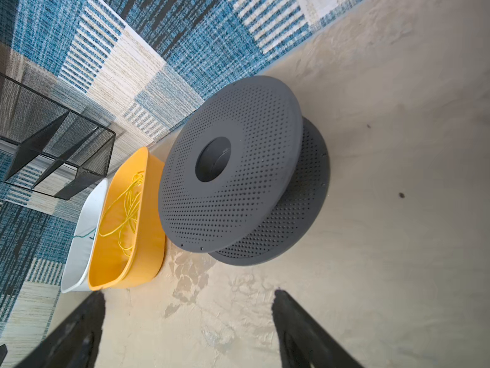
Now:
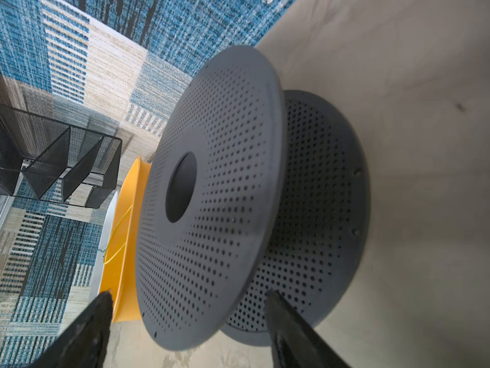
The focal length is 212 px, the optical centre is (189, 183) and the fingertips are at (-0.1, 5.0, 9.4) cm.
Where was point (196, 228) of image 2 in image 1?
[233, 182]
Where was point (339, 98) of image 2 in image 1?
[312, 118]
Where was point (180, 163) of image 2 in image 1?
[208, 144]
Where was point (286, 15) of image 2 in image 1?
[275, 64]
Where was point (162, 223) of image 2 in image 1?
[193, 185]
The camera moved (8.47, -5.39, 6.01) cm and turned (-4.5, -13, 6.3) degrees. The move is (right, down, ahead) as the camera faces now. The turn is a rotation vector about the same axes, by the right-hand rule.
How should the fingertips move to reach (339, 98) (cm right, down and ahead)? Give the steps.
Same point in image 1: (312, 118)
Lens distortion: small
Corrected for the turn = (312, 118) rotated by (4.5, 13, -6.3) degrees = (382, 66)
Shift in x = 382 - 339 = 43 px
Pixels from centre = 382 - 189 = 193 px
Depth = (focal length × move right - pixels from centre × move ahead) / shift = (212 × 8.47 - 193 × 6.01) / 43 = (1795.64 - 1159.93) / 43 = 635.71 / 43 = 14.8 cm
Right of the camera ≈ 10.5 cm
Down from the camera ≈ -5.6 cm
From the fingertips = (right, down, depth) - fingertips = (10.5, -5.6, 14.8) - (-0.1, 5.0, 9.4) = (10.6, -10.6, 5.4) cm
Is that point where the fingertips would close? no
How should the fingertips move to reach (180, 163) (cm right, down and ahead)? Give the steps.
Same point in image 1: (208, 144)
Lens distortion: small
Corrected for the turn = (208, 144) rotated by (4.5, 13, -6.3) degrees = (253, 119)
Shift in x = 253 - 180 = 73 px
Pixels from centre = 253 - 189 = 64 px
Depth = (focal length × move right - pixels from centre × move ahead) / shift = (212 × 8.47 - 64 × 6.01) / 73 = (1795.64 - 384.64) / 73 = 1411 / 73 = 19.3 cm
Right of the camera = (x - centre x) × depth / focal length = (180 - 189) × 19.3 / 212 = -0.8 cm
Down from the camera = (y - centre y) × depth / focal length = (163 - 183) × 19.3 / 212 = -1.8 cm
From the fingertips = (right, down, depth) - fingertips = (-0.8, -1.8, 19.3) - (-0.1, 5.0, 9.4) = (-0.7, -6.8, 9.9) cm
Is that point where the fingertips would close? no
